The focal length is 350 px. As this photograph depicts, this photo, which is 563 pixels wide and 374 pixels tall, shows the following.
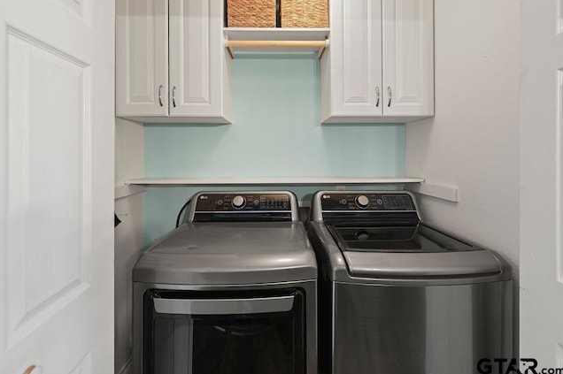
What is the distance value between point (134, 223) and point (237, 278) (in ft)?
3.35

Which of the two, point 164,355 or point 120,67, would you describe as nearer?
point 164,355

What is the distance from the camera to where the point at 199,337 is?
1186 millimetres

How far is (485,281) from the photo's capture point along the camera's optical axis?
1.17 metres

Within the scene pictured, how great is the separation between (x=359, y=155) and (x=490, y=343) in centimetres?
122

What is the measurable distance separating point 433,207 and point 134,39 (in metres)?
1.74

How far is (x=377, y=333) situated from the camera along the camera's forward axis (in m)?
1.17

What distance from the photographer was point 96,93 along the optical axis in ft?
2.79

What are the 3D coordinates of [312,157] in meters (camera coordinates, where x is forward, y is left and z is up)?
(2.11, -0.19, 0.18)

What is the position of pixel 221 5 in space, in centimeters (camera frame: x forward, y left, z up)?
(169, 29, 89)

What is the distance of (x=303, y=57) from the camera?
2.07 meters

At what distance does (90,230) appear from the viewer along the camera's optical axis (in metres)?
0.82

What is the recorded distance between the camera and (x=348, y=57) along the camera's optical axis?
171cm

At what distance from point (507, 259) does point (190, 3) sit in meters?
1.77

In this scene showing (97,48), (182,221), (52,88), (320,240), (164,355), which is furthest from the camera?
(182,221)

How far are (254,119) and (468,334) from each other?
4.98 feet

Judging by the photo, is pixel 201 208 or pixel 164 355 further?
pixel 201 208

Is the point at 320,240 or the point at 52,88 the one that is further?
the point at 320,240

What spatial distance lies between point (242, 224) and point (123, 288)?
2.36ft

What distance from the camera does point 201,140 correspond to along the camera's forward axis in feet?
6.83

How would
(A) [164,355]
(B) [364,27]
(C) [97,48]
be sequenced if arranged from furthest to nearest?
(B) [364,27], (A) [164,355], (C) [97,48]

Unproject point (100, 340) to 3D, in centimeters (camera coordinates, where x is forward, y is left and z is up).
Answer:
(88, 46, -39)

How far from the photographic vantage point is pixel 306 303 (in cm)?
121
